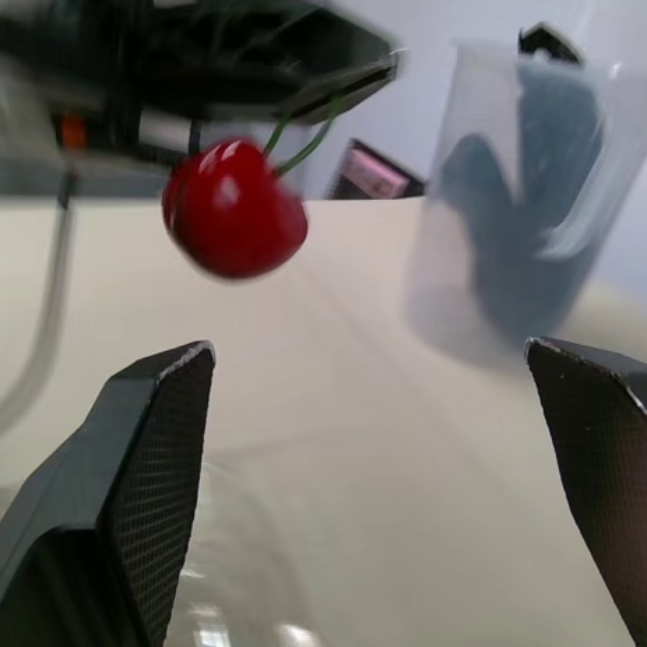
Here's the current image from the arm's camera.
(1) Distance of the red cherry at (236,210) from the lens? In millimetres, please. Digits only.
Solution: 128
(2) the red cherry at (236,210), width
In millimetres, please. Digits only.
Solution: 29
